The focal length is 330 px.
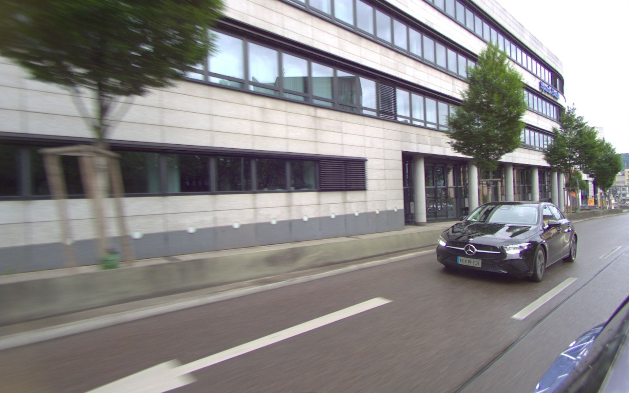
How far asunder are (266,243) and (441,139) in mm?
13504

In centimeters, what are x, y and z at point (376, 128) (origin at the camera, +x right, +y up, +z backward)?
(320, 301, -1577)

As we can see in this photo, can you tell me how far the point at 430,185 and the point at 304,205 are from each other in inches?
476

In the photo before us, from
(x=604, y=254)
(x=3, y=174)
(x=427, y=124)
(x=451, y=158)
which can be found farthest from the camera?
(x=451, y=158)

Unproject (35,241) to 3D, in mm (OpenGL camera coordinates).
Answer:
(-6381, -1090, -7562)

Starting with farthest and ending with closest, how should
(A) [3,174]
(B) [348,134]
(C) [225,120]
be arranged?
1. (B) [348,134]
2. (C) [225,120]
3. (A) [3,174]

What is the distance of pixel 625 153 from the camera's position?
108ft

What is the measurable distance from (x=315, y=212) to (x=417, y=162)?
9.23 metres

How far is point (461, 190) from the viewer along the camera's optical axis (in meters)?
24.9

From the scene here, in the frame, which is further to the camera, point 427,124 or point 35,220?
point 427,124

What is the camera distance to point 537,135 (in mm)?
32668

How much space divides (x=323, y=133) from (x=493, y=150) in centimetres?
736

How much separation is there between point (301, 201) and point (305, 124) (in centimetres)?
297

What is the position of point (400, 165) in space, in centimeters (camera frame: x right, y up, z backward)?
(472, 136, -1704)

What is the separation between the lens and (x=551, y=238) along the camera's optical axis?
6179 millimetres

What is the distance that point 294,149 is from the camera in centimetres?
1253

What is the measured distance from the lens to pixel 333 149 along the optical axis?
13.9 metres

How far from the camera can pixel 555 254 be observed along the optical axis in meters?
6.48

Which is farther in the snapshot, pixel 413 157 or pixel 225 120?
pixel 413 157

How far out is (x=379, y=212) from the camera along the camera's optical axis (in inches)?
617

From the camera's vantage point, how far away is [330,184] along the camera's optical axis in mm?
14616

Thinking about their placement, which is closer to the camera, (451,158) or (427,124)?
(427,124)

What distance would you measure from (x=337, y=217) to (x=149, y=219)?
7.38 metres
